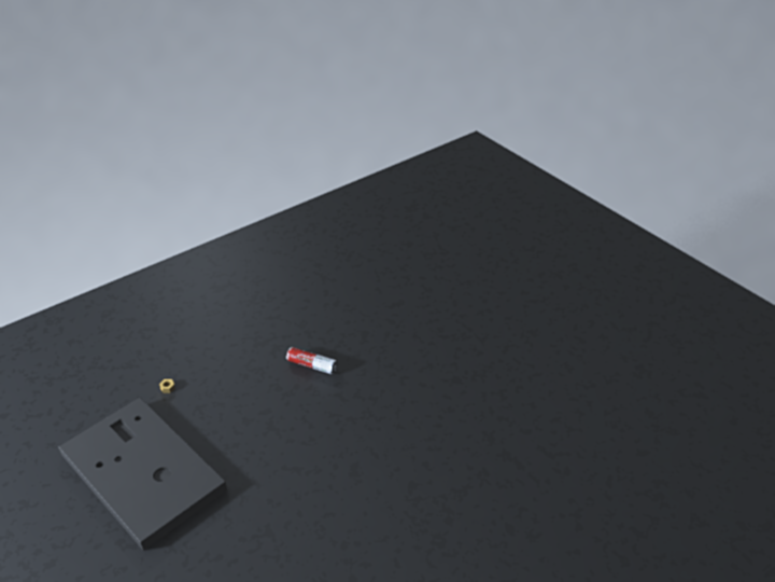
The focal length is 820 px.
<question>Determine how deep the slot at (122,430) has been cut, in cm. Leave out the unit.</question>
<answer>0.7</answer>
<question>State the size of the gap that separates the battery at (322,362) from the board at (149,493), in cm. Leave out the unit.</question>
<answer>17.5</answer>
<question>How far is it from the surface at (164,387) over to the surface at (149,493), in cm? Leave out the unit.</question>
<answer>16.7</answer>
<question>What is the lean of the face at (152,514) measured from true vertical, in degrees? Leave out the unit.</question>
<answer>90</answer>
